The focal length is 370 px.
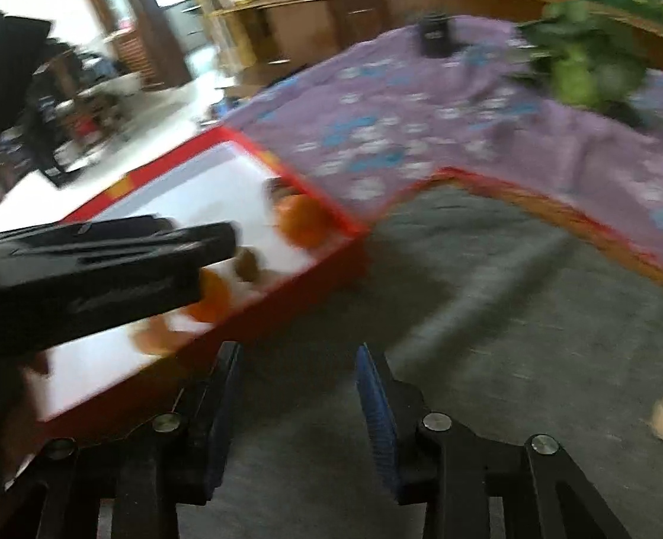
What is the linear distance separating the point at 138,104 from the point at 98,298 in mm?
4131

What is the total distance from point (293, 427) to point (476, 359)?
0.097 metres

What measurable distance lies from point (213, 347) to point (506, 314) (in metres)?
0.160

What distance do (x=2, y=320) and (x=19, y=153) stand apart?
4.544 meters

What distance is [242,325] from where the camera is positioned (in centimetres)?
18.8

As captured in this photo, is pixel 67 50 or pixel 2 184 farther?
pixel 2 184

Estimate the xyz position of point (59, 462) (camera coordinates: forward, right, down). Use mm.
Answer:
(54, -57, 43)

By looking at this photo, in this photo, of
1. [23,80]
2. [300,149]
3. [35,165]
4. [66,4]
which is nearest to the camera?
[23,80]

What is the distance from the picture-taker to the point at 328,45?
1.388 meters

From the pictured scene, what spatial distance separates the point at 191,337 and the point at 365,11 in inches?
60.37

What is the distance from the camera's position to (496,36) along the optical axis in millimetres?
464

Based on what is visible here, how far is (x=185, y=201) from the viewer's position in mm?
318

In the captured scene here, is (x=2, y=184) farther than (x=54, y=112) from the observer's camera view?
Yes

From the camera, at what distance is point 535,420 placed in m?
0.146

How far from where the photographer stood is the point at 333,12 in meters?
1.239

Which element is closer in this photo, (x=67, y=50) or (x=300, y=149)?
(x=300, y=149)

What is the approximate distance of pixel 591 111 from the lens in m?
0.276

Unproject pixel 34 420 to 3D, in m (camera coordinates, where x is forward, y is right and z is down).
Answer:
(0.102, -0.118, 0.063)

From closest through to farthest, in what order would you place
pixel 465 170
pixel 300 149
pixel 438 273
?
pixel 438 273
pixel 465 170
pixel 300 149

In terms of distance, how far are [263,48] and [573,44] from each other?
2.123 meters

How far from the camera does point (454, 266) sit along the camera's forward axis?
8.33 inches

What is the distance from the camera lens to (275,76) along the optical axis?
4.403ft

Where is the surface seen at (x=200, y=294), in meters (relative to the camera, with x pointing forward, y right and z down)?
(0.115, -0.043, 0.008)
